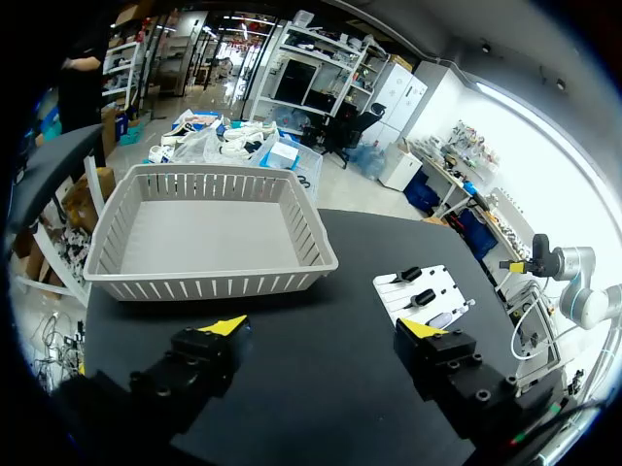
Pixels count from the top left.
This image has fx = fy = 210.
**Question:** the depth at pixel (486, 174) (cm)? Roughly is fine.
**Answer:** approximately 237 cm

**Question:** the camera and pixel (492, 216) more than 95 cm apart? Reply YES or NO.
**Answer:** YES

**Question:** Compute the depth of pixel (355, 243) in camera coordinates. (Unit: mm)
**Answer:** approximately 453 mm

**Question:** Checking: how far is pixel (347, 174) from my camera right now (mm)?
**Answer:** approximately 2716 mm

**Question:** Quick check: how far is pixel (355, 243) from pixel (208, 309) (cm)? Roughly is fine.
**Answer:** approximately 33 cm

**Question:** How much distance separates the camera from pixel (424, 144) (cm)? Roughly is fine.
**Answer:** approximately 302 cm

